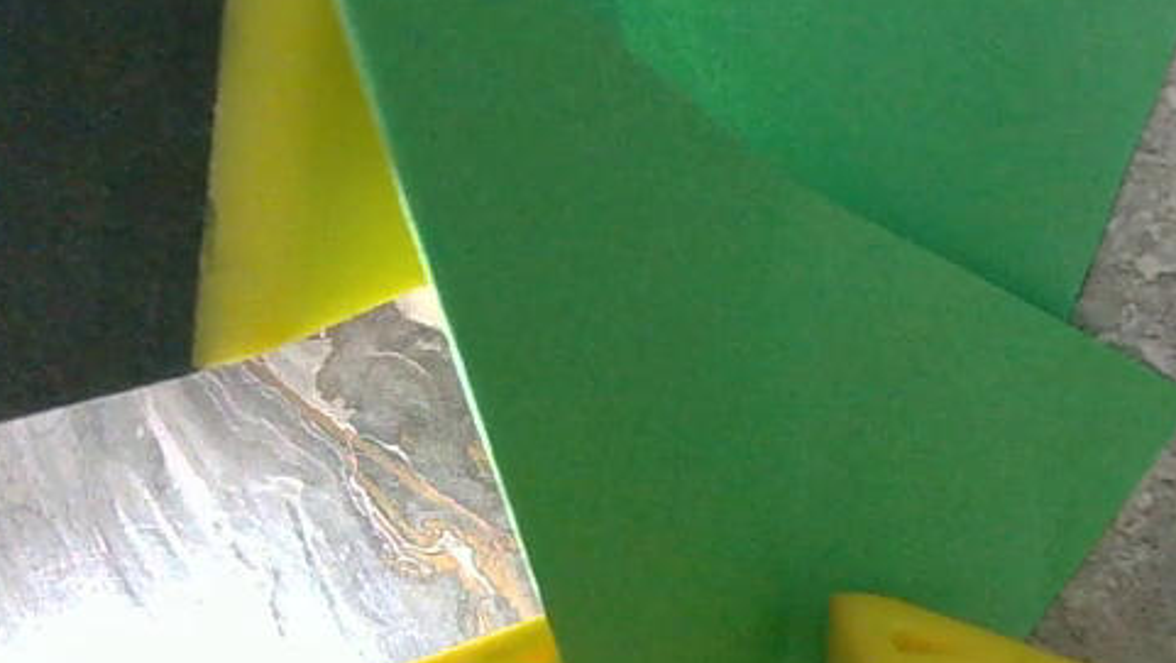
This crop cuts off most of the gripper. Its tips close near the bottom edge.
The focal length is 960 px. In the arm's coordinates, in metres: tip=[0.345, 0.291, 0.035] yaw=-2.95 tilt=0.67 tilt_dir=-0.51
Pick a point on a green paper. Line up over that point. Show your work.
Green paper: pixel (751, 404)
Where the gripper would land: (725, 646)
Gap right in the image ≈ 0.010 m
Gap up in the image ≈ 0.026 m
Image right, in the arm's axes = (cos(yaw), sin(yaw)) = (cos(-2.95), sin(-2.95)) = (-0.982, -0.190)
Image up, in the arm's axes = (-sin(yaw), cos(yaw)) = (0.190, -0.982)
Move = gap right * image right + gap up * image up = 0.010 * (-0.982, -0.190) + 0.026 * (0.190, -0.982) = (-0.005, -0.027) m
Goal = tip + move = (0.345, 0.291) + (-0.005, -0.027) = (0.340, 0.264) m
Length of the move = sqrt((-0.005)^2 + (-0.027)^2) = 0.027 m
Lined up before moving (within 0.02 m)? 0.027 >= 0.02, so no
